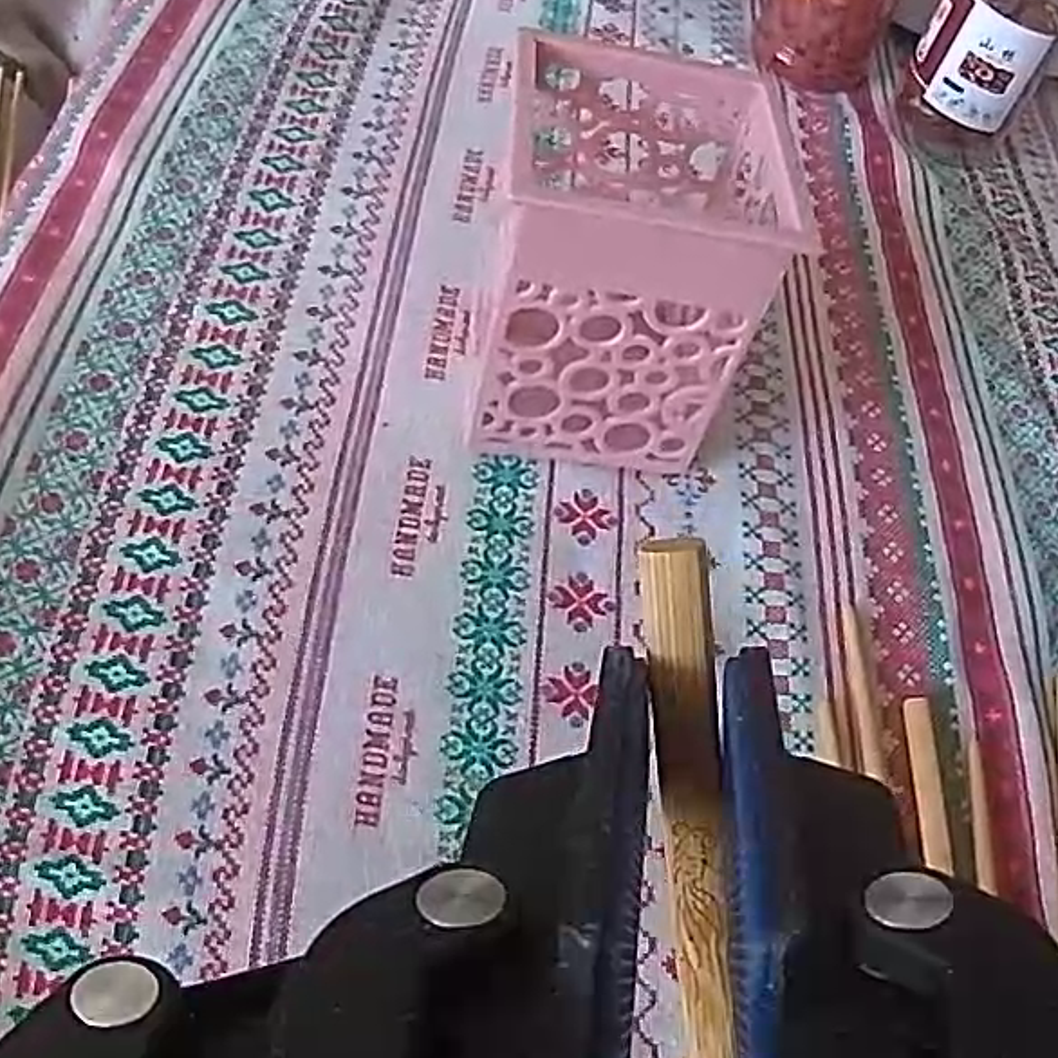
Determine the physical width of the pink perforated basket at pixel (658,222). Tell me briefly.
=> About 7.3 cm.
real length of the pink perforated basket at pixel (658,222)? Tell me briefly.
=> I'd say 12.3 cm.
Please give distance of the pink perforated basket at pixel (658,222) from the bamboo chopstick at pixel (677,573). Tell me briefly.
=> Best guess: 15.5 cm.
